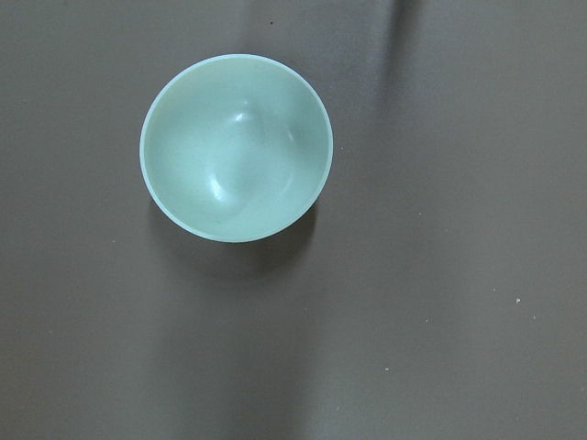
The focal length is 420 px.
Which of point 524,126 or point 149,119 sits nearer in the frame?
point 149,119

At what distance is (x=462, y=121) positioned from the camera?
35.0 cm

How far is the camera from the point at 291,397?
329 millimetres

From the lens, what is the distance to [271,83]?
1.045 feet

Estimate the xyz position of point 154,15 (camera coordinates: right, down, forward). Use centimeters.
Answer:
(-12.2, -17.7, 36.9)

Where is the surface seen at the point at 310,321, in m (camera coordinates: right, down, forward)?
(0.012, 0.081, 0.335)

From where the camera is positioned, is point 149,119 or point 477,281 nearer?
point 149,119

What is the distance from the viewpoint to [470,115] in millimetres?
350

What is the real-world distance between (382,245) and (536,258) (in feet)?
0.40

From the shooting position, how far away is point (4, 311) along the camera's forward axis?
34.3cm

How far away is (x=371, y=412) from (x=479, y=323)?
0.11m

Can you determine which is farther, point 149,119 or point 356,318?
point 356,318

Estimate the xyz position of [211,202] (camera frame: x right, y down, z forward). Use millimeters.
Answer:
(-67, -13, 339)

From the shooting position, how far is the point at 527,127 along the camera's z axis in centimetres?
34.7

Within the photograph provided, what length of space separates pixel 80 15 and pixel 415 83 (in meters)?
0.30

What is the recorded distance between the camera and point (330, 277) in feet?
1.11

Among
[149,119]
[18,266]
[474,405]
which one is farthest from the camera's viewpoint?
[18,266]

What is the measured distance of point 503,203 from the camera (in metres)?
0.34

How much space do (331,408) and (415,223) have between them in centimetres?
15.9

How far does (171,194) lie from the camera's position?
312 millimetres

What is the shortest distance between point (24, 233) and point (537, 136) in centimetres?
43.0

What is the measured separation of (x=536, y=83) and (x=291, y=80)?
20.8 cm

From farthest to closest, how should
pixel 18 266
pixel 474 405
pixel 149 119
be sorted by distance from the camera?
pixel 18 266, pixel 474 405, pixel 149 119
